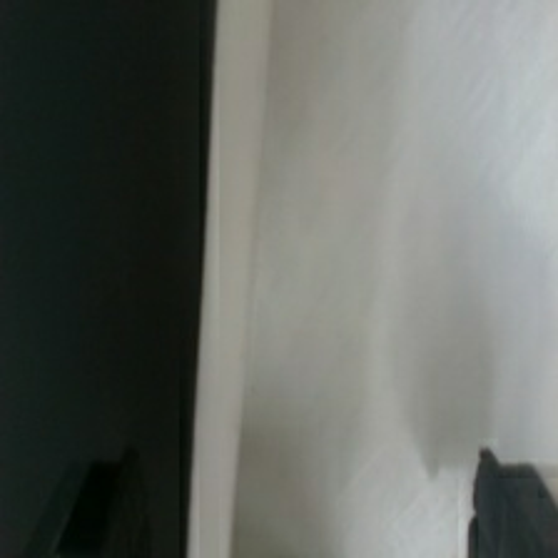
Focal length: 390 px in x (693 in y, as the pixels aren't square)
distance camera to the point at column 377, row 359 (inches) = 3.8
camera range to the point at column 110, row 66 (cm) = 8.7
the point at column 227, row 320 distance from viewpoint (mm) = 95
